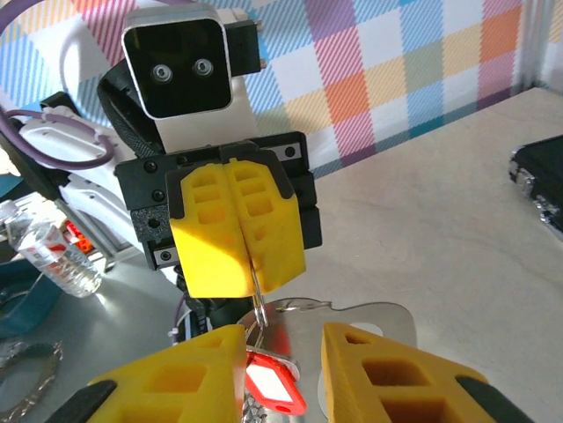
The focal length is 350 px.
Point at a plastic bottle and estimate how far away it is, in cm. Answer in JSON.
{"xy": [33, 237], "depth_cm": 60.0}
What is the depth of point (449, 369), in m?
0.07
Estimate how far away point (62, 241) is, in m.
0.63
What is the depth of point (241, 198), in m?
0.14
